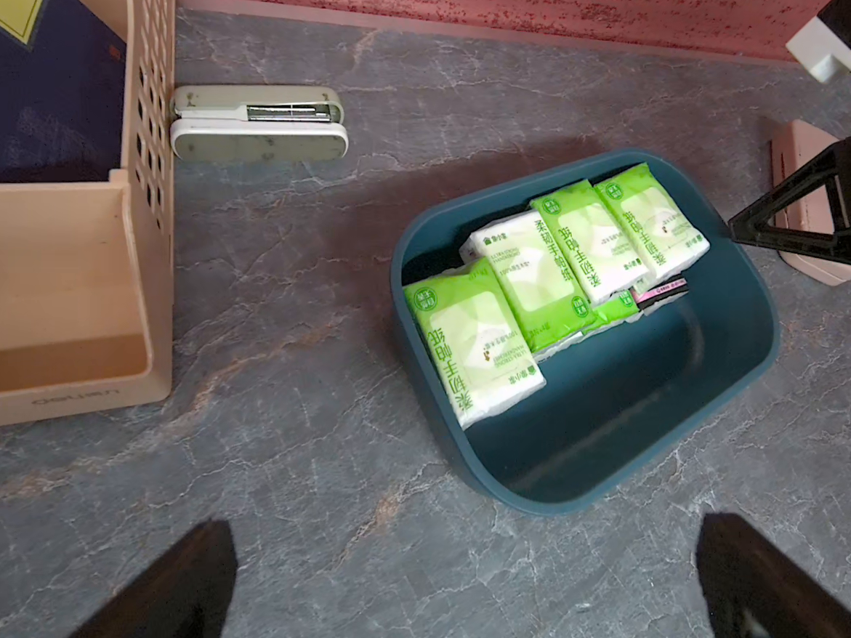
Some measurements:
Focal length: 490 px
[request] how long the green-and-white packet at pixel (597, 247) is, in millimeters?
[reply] 73 mm
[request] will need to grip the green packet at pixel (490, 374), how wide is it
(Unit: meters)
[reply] 0.048 m
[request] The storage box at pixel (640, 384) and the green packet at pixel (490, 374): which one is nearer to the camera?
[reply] The green packet
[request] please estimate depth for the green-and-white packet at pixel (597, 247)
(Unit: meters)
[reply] 0.309 m
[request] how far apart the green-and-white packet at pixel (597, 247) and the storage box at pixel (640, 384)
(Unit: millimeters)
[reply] 103 mm
